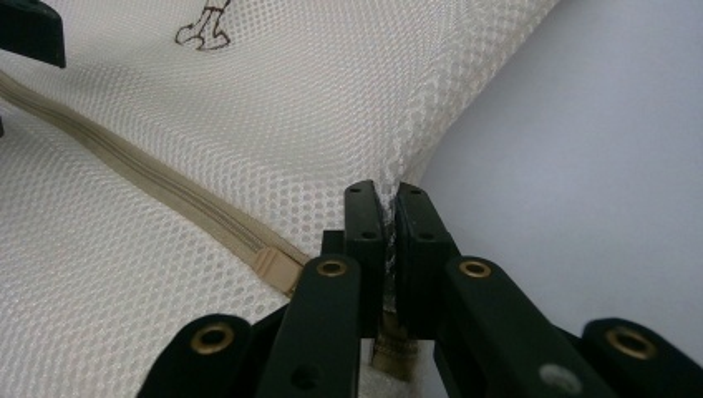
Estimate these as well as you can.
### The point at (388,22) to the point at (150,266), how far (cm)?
15.4 cm.

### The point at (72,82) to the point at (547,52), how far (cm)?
26.0 cm.

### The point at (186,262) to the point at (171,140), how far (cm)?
7.4 cm.

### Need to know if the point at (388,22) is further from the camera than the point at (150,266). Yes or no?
Yes.

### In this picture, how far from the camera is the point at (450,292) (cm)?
6.9 cm.

